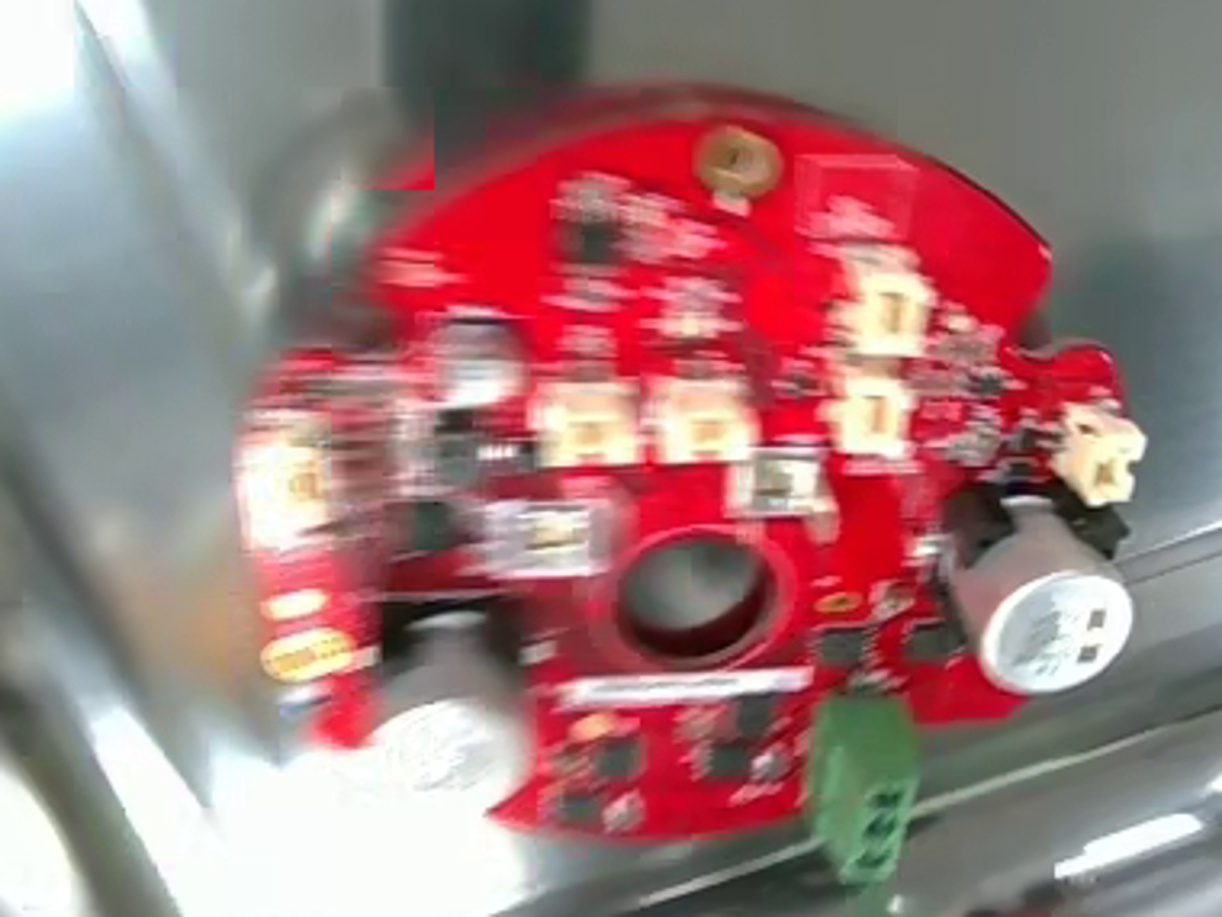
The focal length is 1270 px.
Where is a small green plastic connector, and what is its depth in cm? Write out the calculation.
Pixel: (866, 767)
Endpoints: (863, 696), (863, 883)
Size in the image = 883 - 696 = 187 px
Actual size ~ 2.2 cm
Depth = focal length * actual size / size in the image = 1270 * 2.2 / 187 = 14.9 cm
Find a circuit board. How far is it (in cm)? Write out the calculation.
Pixel: (705, 429)
Endpoints: (248, 522), (1121, 399)
Size in the image = sqrt((1121 - 248)**2 + (522 - 399)**2) = 882 px
Actual size ~ 8.9 cm
Depth = focal length * actual size / size in the image = 1270 * 8.9 / 882 = 12.8 cm
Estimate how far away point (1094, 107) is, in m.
0.134
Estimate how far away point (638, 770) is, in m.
0.151
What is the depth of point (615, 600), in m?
0.139
